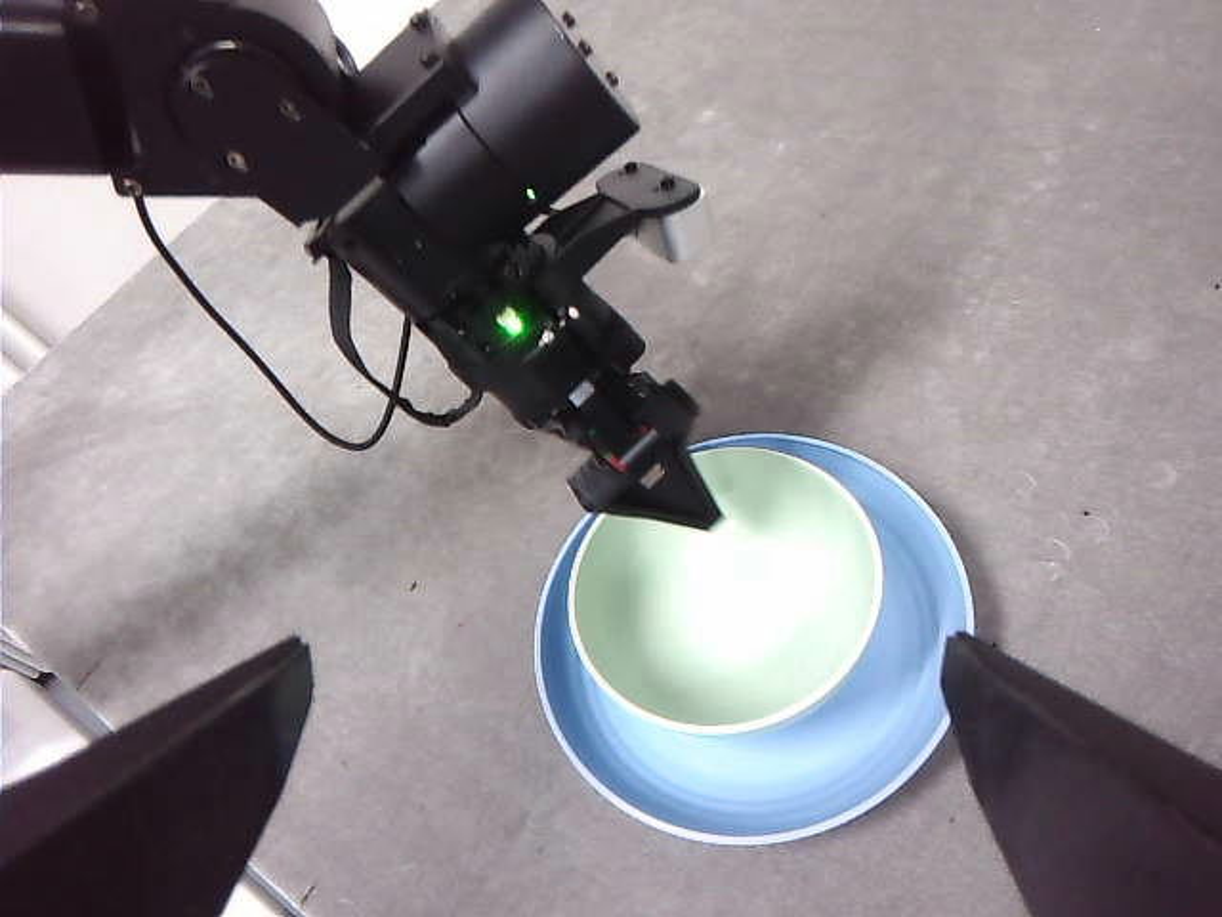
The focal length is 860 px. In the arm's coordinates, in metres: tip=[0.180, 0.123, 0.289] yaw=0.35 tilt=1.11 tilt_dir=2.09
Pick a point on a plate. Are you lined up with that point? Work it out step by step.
Plate: pixel (764, 786)
Where the gripper would land if lowered straight down: below the picture
Gap right in the picture ≈ -0.025 m
Gap up in the picture ≈ 0.076 m
Picture right, in the arm's axes = (cos(yaw), sin(yaw)) = (cos(0.35), sin(0.35)) = (0.939, 0.343)
Picture up, in the arm's axes = (-sin(yaw), cos(yaw)) = (-0.343, 0.939)
Move = gap right × picture right + gap up × picture up = -0.025 × (0.939, 0.343) + 0.076 × (-0.343, 0.939) = (-0.050, 0.063) m
Target = tip + move = (0.180, 0.123) + (-0.050, 0.063) = (0.130, 0.186) m
Distance to move = √((-0.050)² + 0.063²) = 0.080 m
Lined up (within 0.02 m)? 0.080 ≥ 0.02, so no
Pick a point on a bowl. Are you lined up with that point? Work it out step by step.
Bowl: pixel (736, 595)
Where the gripper would land if lowered straight down: below the picture
Gap right in the picture ≈ -0.029 m
Gap up in the picture ≈ 0.166 m
Picture right, in the arm's axes = (cos(yaw), sin(yaw)) = (cos(0.35), sin(0.35)) = (0.939, 0.343)
Picture up, in the arm's axes = (-sin(yaw), cos(yaw)) = (-0.343, 0.939)
Move = gap right × picture right + gap up × picture up = -0.029 × (0.939, 0.343) + 0.166 × (-0.343, 0.939) = (-0.084, 0.146) m
Target = tip + move = (0.180, 0.123) + (-0.084, 0.146) = (0.096, 0.269) m
Distance to move = √((-0.084)² + 0.146²) = 0.168 m
Lined up (within 0.02 m)? 0.168 ≥ 0.02, so no
